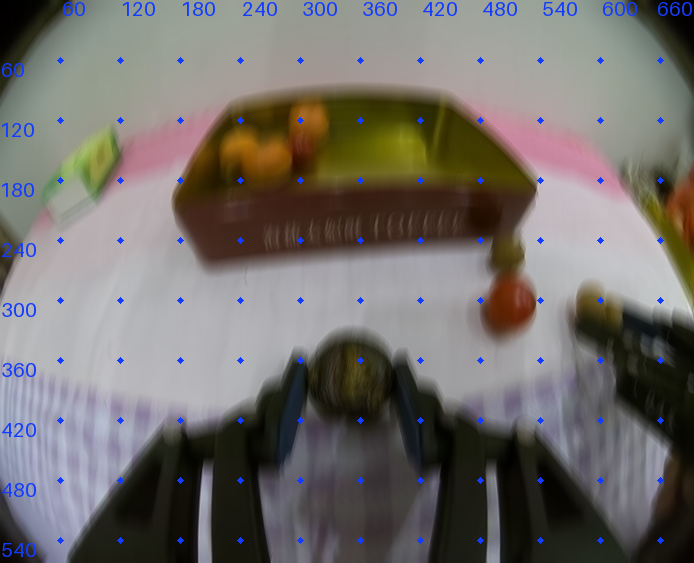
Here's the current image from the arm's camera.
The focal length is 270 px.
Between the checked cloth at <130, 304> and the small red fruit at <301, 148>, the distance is 18.4 cm.
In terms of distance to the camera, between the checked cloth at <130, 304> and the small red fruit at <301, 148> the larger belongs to the small red fruit.
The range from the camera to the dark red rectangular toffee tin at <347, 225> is 14.5 cm.
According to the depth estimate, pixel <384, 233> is 15.4 cm from the camera.
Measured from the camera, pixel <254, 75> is 27.4 cm away.
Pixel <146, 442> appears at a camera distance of 9.7 cm.
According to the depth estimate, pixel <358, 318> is 14.2 cm from the camera.
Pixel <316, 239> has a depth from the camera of 15.1 cm.
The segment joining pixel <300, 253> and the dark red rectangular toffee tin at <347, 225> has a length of 3.5 cm.
